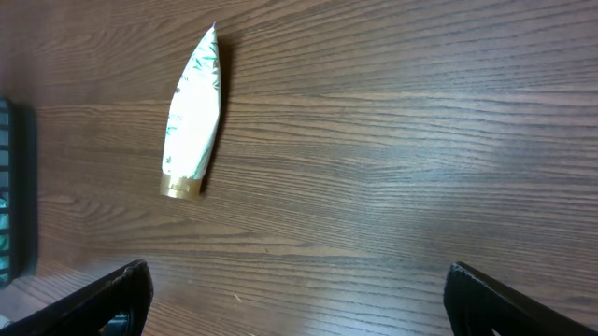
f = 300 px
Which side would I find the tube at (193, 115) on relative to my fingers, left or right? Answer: Left, judging by the image.
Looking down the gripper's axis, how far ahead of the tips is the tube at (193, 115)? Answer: 0.281 m in the pointing direction.
